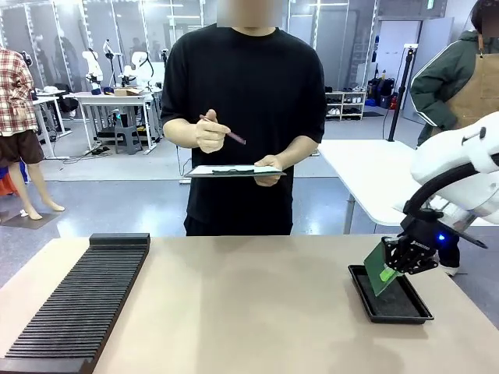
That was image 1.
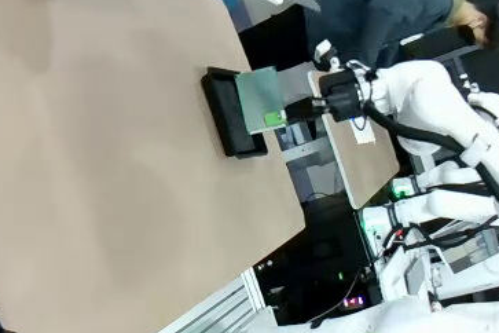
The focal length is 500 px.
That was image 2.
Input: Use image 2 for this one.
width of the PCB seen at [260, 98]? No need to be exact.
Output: It measures about 8 cm.
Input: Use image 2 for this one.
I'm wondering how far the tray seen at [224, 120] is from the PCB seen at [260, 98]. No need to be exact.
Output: It's about 9 cm.
